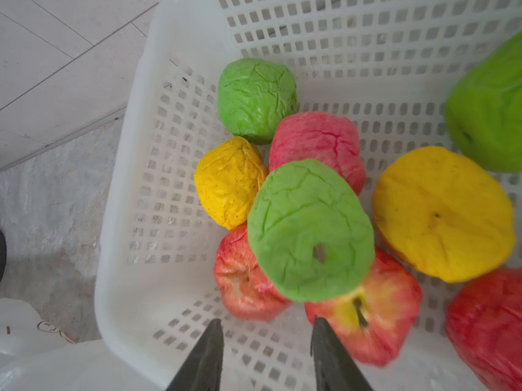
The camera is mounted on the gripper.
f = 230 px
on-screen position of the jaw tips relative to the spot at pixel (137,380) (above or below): above
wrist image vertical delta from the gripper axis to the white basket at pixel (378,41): 102 mm up
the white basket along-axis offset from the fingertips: 143 mm
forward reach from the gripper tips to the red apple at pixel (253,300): 55 mm
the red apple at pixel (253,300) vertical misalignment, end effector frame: 54 mm down
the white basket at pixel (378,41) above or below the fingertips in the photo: above
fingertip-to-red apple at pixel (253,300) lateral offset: 13 mm left
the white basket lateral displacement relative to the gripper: 80 mm right
